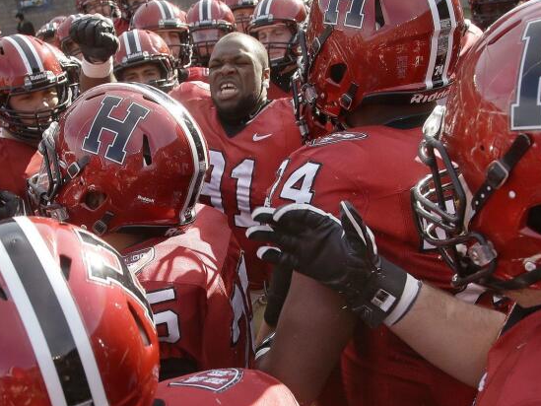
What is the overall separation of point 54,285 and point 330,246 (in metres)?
0.72

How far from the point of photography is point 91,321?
1.36 meters

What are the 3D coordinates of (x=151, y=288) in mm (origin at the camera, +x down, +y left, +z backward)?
(275, 383, -2161)

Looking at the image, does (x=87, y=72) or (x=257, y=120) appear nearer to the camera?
(x=257, y=120)

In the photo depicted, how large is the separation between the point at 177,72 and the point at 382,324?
5411 millimetres

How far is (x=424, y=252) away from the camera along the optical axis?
2.04 meters

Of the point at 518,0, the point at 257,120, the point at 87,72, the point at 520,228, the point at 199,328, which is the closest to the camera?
the point at 520,228

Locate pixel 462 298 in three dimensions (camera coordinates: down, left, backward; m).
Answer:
(0.31, -0.63, -2.14)

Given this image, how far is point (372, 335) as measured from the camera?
210 cm

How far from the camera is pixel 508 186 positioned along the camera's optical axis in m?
1.47

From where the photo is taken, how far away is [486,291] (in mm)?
2139

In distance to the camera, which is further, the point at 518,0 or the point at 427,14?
the point at 518,0

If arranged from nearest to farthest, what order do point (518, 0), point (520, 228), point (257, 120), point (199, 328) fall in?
point (520, 228)
point (199, 328)
point (257, 120)
point (518, 0)

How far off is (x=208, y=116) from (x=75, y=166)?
6.02ft

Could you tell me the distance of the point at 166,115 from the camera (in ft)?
8.15

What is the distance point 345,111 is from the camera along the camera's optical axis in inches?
100

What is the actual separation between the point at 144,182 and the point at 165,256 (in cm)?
29

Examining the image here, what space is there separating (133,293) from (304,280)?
0.59 meters

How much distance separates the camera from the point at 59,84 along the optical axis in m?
4.51

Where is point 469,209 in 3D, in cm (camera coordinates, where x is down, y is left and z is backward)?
(2, -47, -156)

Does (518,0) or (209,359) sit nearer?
(209,359)

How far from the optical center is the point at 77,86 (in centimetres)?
535

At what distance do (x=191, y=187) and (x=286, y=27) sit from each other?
4.14 m
